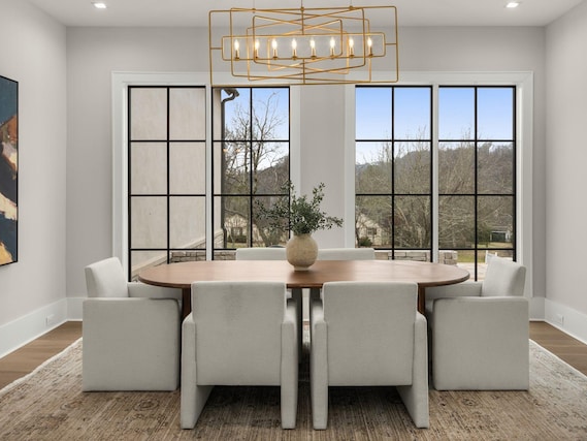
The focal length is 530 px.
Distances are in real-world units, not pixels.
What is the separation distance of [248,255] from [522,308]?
210 cm

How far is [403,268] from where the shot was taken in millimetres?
3589

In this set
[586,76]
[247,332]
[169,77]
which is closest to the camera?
[247,332]

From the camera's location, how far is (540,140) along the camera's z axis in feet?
16.6

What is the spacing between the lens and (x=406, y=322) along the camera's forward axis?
8.72ft

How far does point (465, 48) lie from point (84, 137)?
3.78 m

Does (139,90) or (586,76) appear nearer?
(586,76)

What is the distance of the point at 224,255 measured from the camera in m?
5.25

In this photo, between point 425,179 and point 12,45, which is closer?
point 12,45

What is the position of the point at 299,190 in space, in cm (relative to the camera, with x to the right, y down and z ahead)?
(6, -29, 513)

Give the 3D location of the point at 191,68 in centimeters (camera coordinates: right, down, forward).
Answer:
(-98, -146, 513)

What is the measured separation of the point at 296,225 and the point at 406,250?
2.01 meters

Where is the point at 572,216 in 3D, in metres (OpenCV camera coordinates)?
(2.43, -0.04, 4.56)

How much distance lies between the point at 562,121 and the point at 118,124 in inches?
162

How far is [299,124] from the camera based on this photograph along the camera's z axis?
5098mm

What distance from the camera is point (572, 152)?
14.9 ft

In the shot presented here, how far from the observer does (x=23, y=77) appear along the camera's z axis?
4359mm

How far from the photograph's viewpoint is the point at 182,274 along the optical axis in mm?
3353

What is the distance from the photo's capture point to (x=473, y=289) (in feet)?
12.0

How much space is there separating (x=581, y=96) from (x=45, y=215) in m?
4.73

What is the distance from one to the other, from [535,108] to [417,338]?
11.1 ft

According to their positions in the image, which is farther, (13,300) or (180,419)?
(13,300)

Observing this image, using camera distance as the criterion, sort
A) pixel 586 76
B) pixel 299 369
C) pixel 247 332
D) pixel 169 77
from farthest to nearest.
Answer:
1. pixel 169 77
2. pixel 586 76
3. pixel 299 369
4. pixel 247 332
